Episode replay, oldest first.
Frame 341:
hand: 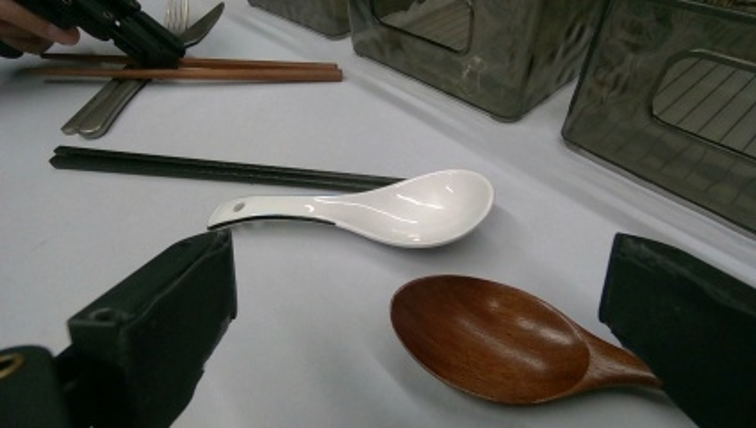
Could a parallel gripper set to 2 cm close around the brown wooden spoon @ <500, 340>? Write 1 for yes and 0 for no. 0
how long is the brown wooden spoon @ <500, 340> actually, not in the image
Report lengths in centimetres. about 7.6 cm
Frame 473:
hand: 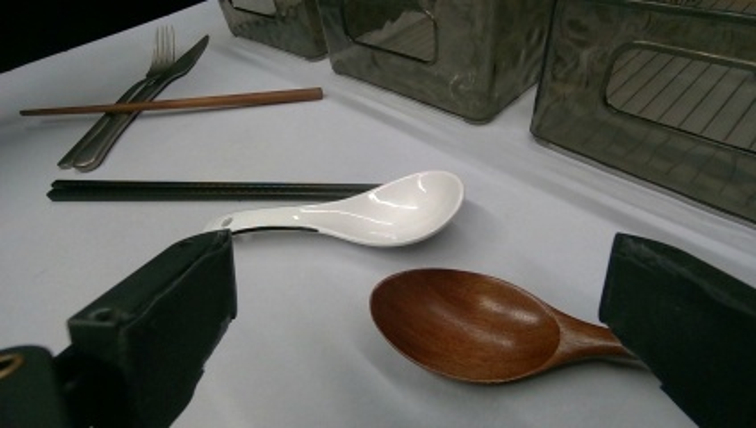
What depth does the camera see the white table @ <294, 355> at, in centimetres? about 14.8 cm
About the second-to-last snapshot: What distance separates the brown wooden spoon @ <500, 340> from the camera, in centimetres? about 13.0 cm
